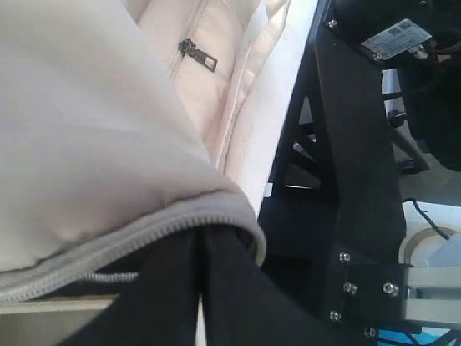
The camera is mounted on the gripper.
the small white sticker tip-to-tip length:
65 mm
